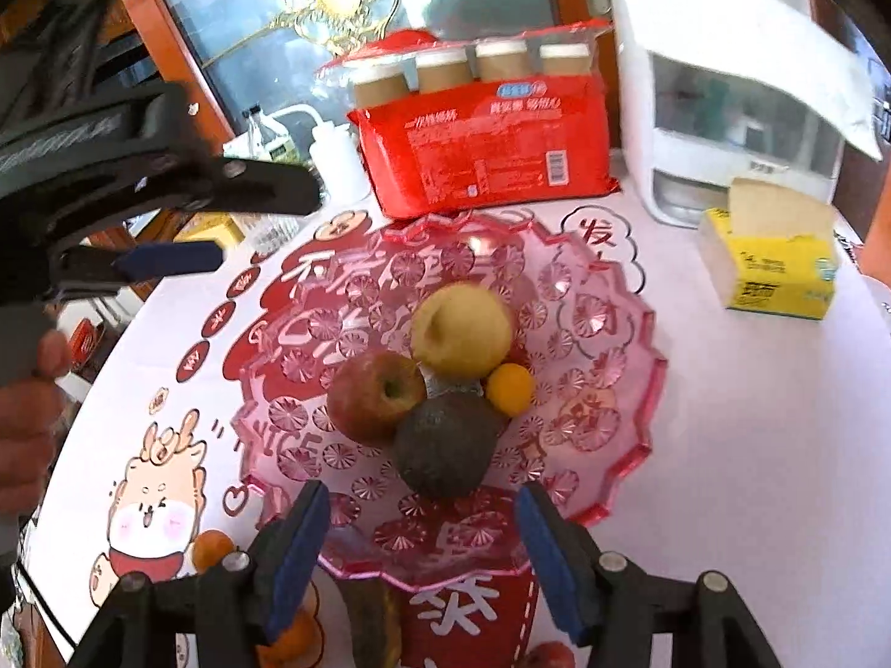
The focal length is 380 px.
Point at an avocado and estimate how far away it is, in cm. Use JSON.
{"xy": [447, 438], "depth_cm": 19.1}
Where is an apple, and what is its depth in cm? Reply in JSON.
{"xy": [375, 388], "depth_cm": 22.8}
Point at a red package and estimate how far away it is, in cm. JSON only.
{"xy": [477, 144], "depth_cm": 33.3}
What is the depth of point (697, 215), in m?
0.291
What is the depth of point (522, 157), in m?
0.340
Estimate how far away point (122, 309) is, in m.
1.206
